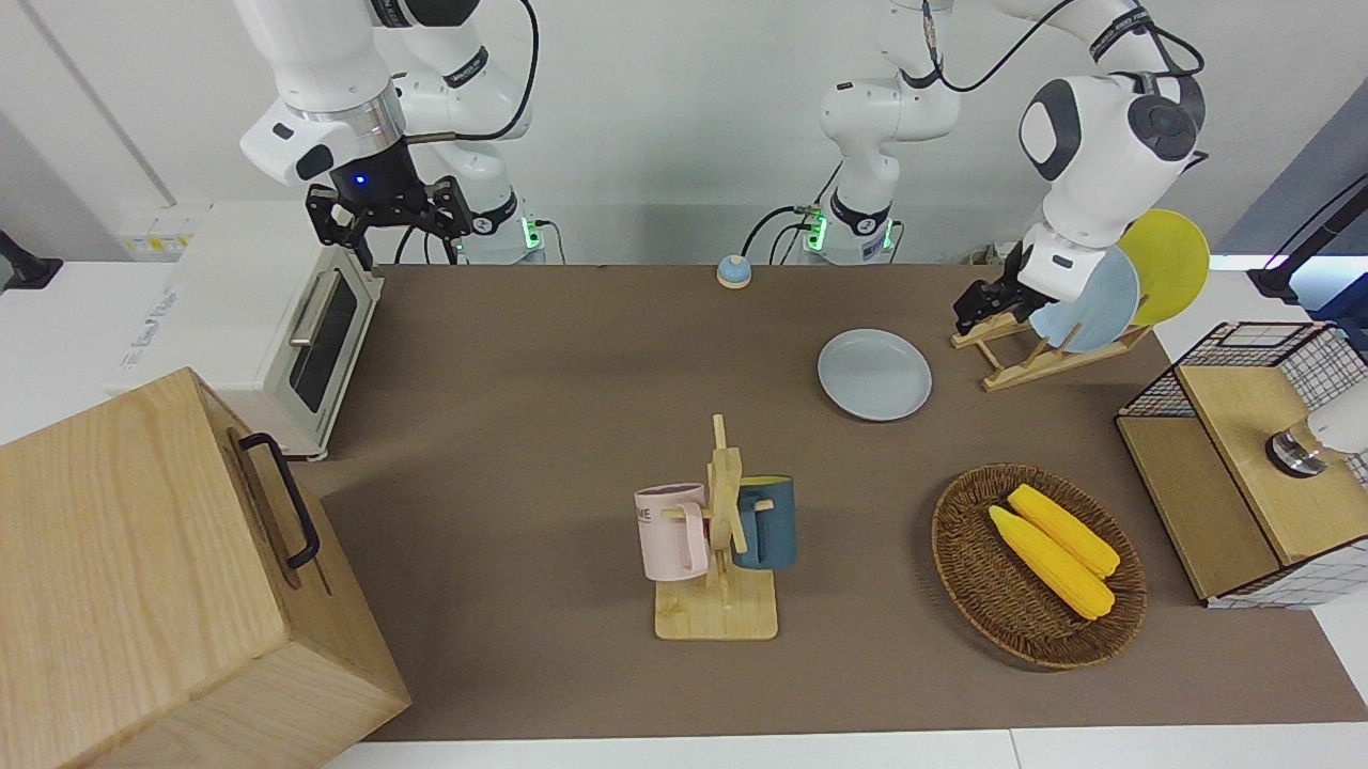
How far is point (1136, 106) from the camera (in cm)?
61.5
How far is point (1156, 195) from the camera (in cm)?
64.4
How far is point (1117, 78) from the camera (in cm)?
68.5
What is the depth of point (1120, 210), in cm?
65.5
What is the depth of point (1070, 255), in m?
0.714
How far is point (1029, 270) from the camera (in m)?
0.716
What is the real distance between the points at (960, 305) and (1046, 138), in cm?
22.8
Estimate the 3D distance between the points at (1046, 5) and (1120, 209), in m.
0.294
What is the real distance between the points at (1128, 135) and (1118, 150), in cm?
1.4
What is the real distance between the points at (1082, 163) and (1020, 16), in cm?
26.2
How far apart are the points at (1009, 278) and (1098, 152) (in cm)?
18.9
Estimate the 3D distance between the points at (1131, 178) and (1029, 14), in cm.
29.6
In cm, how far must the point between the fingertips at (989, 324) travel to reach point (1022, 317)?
4.5
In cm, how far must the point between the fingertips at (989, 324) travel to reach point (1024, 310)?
4.8
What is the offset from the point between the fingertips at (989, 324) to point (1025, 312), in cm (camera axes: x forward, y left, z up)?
-1.2, -4.5, 1.5
